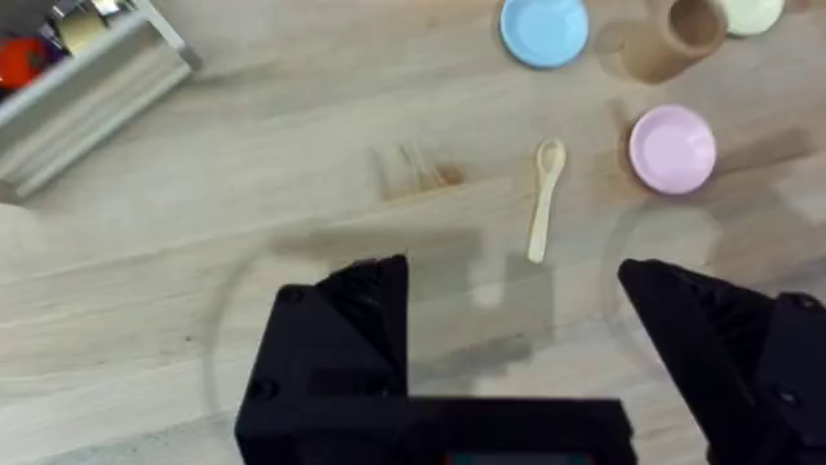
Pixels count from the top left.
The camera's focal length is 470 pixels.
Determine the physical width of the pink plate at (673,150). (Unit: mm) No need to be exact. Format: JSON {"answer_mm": 78}
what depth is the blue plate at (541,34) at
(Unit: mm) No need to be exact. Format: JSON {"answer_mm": 420}
